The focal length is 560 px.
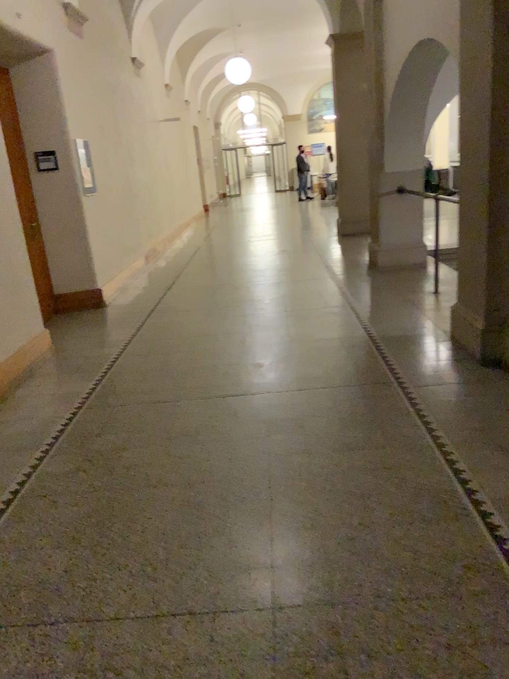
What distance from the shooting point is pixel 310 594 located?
6.24ft

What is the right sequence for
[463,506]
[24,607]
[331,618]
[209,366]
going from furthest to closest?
[209,366] → [463,506] → [24,607] → [331,618]

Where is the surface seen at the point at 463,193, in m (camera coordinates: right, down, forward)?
(1.40, -0.92, 3.73)

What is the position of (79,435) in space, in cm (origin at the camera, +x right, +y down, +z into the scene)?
(-101, 60, 326)

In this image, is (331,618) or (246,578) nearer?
(331,618)

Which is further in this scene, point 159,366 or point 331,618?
point 159,366

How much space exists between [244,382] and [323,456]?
3.78ft

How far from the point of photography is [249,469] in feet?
8.88

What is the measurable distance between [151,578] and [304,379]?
6.33 ft

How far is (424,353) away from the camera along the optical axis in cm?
398

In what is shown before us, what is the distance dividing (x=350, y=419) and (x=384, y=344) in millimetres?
1240

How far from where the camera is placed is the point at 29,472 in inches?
114

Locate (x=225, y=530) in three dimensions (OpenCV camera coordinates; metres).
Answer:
(-0.11, 0.80, 2.27)

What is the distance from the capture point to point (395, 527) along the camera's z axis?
219 centimetres

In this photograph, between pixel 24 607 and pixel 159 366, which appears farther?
pixel 159 366

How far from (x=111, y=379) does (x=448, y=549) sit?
272 centimetres

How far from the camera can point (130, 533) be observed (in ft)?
7.62

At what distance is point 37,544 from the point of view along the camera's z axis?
2314 millimetres

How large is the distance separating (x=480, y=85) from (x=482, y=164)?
472mm

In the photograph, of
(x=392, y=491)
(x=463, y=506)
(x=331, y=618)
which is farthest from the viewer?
(x=392, y=491)

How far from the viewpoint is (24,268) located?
14.5 feet

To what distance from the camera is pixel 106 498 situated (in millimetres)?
2584

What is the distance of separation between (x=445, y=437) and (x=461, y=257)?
1550 mm
